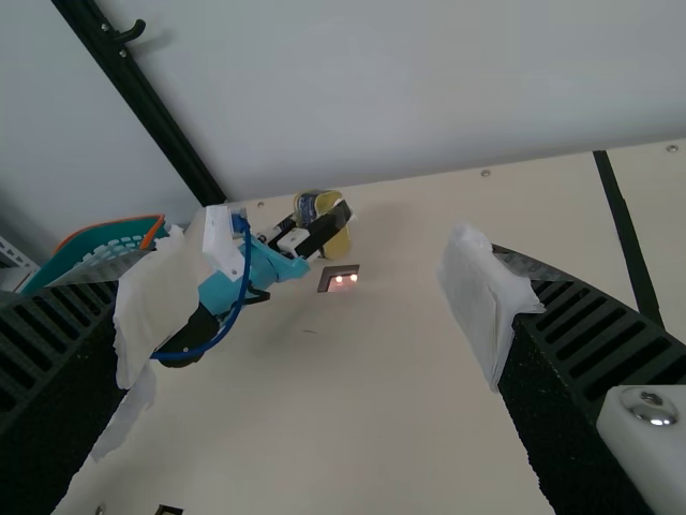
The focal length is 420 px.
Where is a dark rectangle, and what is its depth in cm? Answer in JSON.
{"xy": [329, 275], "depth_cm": 66.1}
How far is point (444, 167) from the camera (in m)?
0.773
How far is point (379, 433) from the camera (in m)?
0.471
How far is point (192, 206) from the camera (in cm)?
97.7
